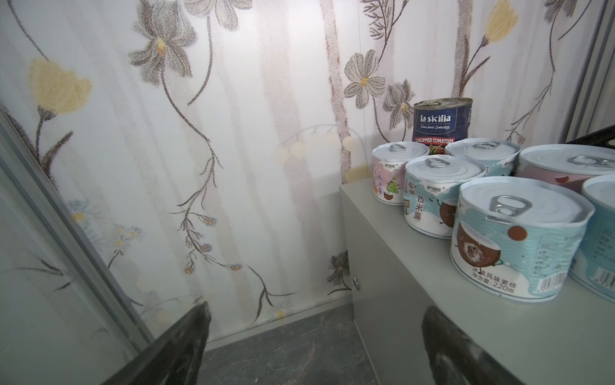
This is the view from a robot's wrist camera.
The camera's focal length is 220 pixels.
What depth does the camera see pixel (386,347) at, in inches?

12.6 inches

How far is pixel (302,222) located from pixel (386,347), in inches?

11.2 inches

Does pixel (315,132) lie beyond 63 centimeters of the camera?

no

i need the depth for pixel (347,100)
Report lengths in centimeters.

45.2 centimeters

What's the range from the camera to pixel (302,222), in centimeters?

52.2 centimeters

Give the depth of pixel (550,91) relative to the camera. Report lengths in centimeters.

55.5 centimeters

